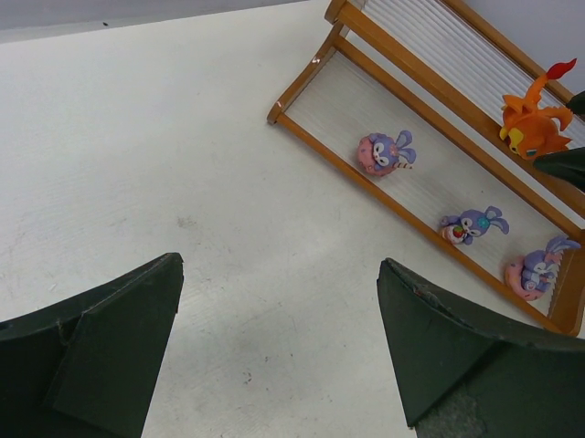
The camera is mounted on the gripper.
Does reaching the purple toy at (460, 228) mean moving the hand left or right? Right.
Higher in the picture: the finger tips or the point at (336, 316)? The finger tips.
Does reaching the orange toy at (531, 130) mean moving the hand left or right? Right.
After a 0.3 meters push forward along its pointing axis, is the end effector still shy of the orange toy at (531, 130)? Nope.
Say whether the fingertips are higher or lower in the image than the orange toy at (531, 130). Lower.
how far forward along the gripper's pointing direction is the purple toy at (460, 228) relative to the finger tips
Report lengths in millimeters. Roughly 210 millimeters.
